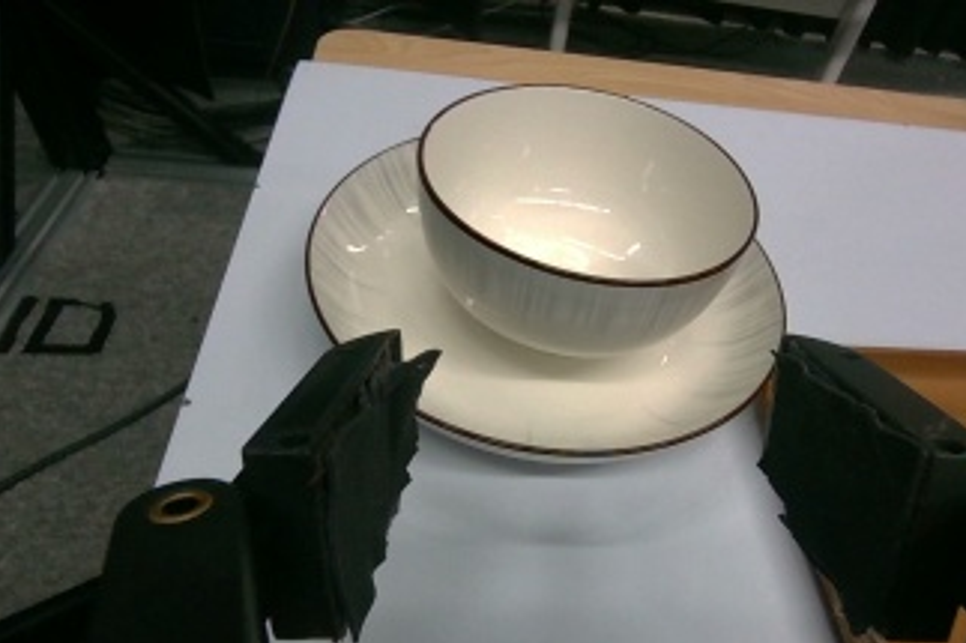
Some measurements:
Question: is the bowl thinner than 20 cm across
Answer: Yes.

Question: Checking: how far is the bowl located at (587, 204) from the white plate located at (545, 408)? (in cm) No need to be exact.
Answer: About 10 cm.

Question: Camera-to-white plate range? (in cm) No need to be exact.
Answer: About 23 cm.

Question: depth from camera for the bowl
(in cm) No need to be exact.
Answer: About 28 cm.

